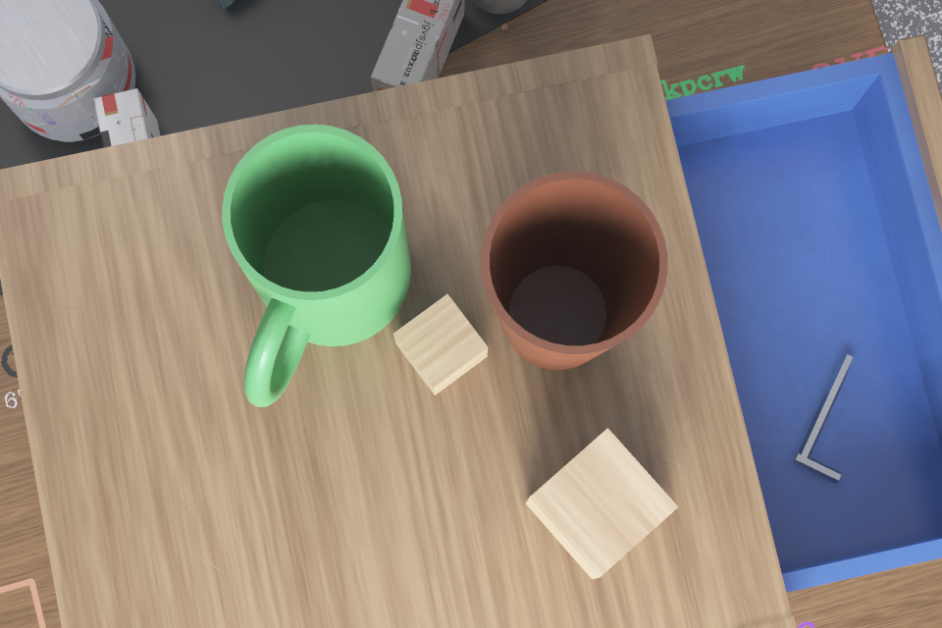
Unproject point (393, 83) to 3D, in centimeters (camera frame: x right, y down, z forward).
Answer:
(-4.7, -14.2, 106.4)

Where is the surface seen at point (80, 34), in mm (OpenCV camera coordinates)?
(-234, -167, 1036)

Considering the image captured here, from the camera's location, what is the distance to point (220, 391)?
0.724 metres

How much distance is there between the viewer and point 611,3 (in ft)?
3.769

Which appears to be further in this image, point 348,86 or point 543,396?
point 348,86

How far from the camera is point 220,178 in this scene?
739mm

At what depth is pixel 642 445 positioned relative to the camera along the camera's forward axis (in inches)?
28.39

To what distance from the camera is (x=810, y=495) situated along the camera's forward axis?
0.806 m

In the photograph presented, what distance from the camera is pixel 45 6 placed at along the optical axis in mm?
1039

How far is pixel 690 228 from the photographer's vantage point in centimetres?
73.7

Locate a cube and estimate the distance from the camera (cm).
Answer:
(601, 504), 67.6 cm

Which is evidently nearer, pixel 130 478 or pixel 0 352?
pixel 130 478

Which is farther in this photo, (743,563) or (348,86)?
(348,86)

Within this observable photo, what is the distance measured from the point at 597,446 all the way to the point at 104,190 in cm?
23.9

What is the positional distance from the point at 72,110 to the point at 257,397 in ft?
1.543

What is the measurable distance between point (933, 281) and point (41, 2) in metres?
0.565

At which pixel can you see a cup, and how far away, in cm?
(572,267), 72.8 cm

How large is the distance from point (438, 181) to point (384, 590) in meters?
0.174

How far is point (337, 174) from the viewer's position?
2.260 ft
